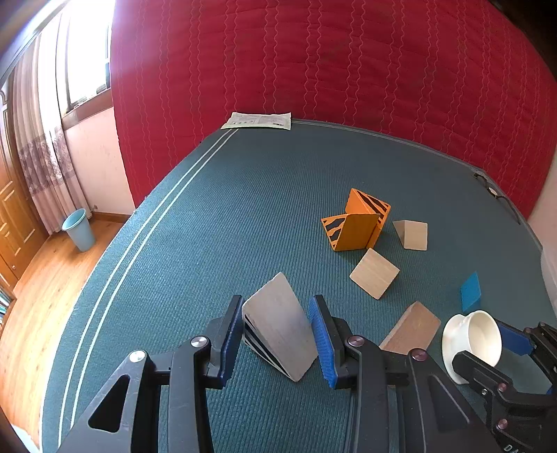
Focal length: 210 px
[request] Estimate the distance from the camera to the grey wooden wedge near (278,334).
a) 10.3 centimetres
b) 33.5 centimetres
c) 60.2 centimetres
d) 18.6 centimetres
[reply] a)
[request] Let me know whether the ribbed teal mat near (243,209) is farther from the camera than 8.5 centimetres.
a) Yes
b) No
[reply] a)
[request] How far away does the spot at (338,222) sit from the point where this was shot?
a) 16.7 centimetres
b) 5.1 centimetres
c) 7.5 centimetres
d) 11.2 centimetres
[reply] a)
